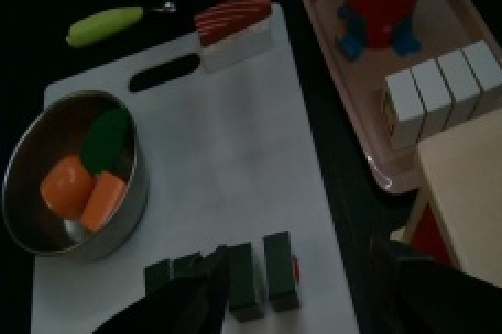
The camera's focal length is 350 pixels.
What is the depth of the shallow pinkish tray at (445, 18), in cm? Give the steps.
True size ≈ 15.1 cm
Edge pixels: (340, 96), (478, 13)
Size in pixels = √((478 − 340)² + (96 − 13)²) = 161 px
Distance from the camera = focal length × true size / size in pixels = 350 × 15.1 / 161 = 32.8 cm
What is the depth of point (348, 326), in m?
0.27
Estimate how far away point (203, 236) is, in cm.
31.2
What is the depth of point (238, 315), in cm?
26.3
